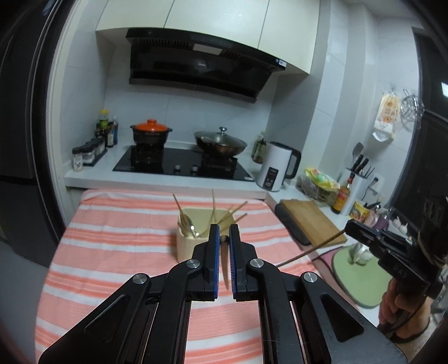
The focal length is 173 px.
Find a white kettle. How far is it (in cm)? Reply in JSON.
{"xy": [277, 167], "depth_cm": 83.5}
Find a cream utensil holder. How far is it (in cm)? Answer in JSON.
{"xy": [190, 241], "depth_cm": 39.7}
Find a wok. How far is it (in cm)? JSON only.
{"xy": [221, 143], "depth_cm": 95.4}
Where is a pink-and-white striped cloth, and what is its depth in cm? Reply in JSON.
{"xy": [111, 252], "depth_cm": 40.5}
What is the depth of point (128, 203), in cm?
61.9
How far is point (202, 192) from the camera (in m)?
0.774
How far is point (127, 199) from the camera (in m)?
0.628
